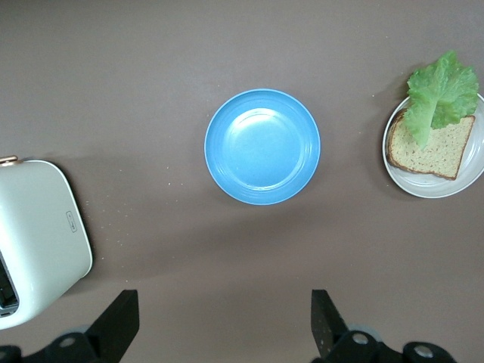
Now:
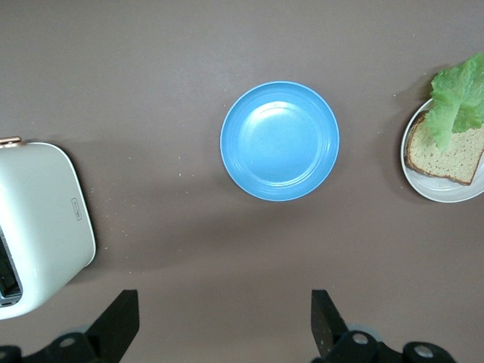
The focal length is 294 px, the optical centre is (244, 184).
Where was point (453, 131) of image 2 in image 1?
[432, 127]
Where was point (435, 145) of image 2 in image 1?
[415, 142]
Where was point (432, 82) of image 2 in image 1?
[408, 82]
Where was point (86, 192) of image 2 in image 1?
[81, 205]
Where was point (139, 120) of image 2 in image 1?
[127, 134]
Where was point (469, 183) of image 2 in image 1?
[454, 177]
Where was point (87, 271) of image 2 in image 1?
[86, 281]
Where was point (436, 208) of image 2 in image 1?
[424, 204]
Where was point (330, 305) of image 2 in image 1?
on the gripper
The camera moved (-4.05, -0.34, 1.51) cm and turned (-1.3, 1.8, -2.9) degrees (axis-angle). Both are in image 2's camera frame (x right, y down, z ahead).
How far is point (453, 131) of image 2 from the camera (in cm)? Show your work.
Same point in image 1: (432, 127)
Lens distortion: small
Corrected for the turn = (432, 127) rotated by (1.3, -1.8, 2.9) degrees = (423, 130)
Shift in x = 423 - 453 = -30 px
Pixels from centre = 423 - 244 = 179 px
Depth = (focal length * move right - pixels from centre * move ahead) / shift = (294 * (-4.05) - 179 * 1.51) / (-30) = (-1190.7 - 270.29) / (-30) = -1460.99 / (-30) = 48.7 cm
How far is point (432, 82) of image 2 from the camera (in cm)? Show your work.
Same point in image 1: (408, 82)
Lens distortion: small
Corrected for the turn = (408, 82) rotated by (1.3, -1.8, 2.9) degrees = (402, 84)
Shift in x = 402 - 432 = -30 px
Pixels from centre = 402 - 244 = 158 px
Depth = (focal length * move right - pixels from centre * move ahead) / shift = (294 * (-4.05) - 158 * 1.51) / (-30) = (-1190.7 - 238.58) / (-30) = -1429.28 / (-30) = 47.6 cm
